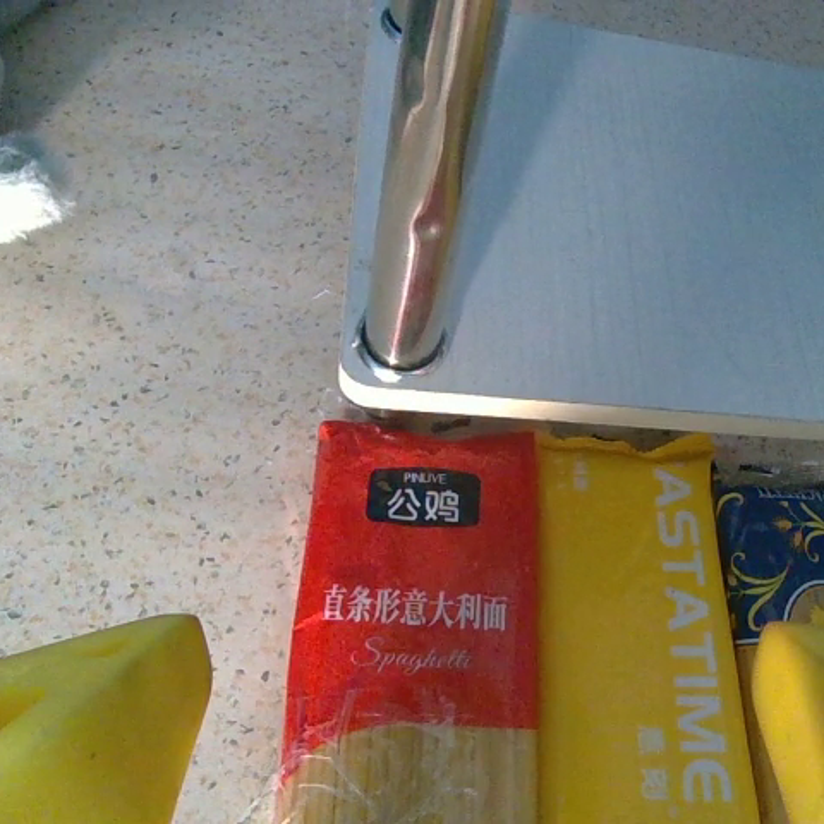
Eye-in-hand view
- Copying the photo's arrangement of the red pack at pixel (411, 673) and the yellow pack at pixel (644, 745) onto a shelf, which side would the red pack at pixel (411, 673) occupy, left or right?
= left
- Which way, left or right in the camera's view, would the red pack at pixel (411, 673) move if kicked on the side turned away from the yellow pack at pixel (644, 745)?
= right
